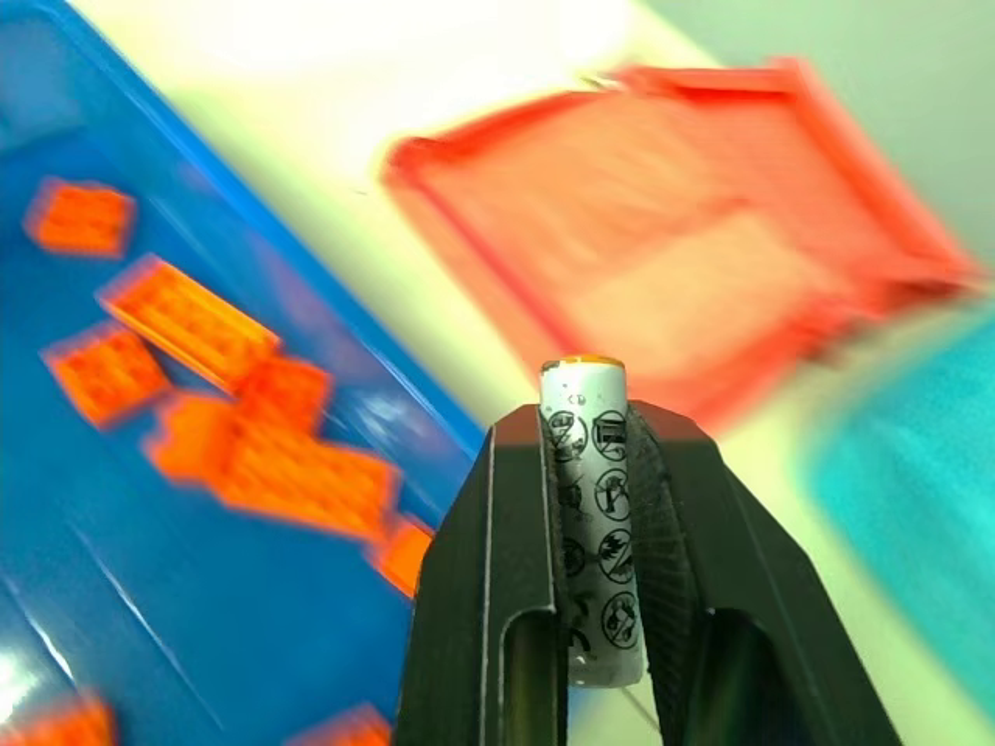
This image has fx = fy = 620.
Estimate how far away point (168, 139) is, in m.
0.242
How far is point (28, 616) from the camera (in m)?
0.194
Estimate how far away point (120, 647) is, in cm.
19.6
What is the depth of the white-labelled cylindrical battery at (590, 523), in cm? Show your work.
True span ~ 4.7 cm
Edges: (580, 356), (601, 686)
Apparent span = sqrt((601 - 580)**2 + (686 - 356)**2) = 331 px
Distance = focal length * true span / apparent span = 620 * 4.7 / 331 = 8.8 cm
